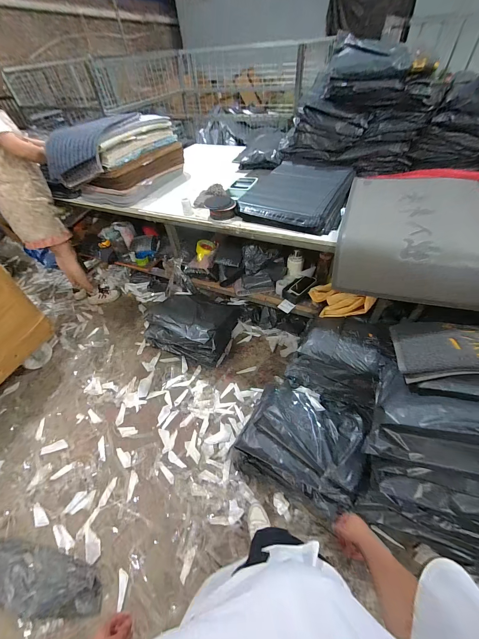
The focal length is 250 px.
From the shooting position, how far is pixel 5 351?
1251 millimetres

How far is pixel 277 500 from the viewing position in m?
1.093

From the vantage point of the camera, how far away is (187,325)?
1467 millimetres

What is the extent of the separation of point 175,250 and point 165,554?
1.416m

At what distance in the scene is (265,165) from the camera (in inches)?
60.21

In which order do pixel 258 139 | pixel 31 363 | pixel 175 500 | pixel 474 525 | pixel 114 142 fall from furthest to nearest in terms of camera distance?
pixel 258 139 > pixel 31 363 > pixel 114 142 > pixel 175 500 > pixel 474 525

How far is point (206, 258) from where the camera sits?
1421mm

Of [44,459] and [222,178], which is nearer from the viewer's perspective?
[44,459]

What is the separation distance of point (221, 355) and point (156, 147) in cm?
125.2

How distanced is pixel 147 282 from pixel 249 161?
1.163 meters

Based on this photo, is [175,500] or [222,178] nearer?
[175,500]

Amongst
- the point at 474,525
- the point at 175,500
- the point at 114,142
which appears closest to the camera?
the point at 474,525

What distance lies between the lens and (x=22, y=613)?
90.7cm

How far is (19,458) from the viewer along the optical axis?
124.4 cm

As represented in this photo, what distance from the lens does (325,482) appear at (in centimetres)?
96.2

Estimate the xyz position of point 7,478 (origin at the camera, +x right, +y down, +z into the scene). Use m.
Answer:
(-1.104, 0.756, 1.191)

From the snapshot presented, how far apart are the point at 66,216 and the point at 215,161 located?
4.545 feet

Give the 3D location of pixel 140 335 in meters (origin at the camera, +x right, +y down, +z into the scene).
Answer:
(-0.676, 0.110, 1.713)

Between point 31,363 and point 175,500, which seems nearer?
point 175,500

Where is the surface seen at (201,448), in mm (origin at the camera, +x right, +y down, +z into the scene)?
(-191, 641, 1249)

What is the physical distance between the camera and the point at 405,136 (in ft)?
3.940

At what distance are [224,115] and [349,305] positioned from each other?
2.118 meters

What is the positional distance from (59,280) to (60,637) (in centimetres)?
213.1
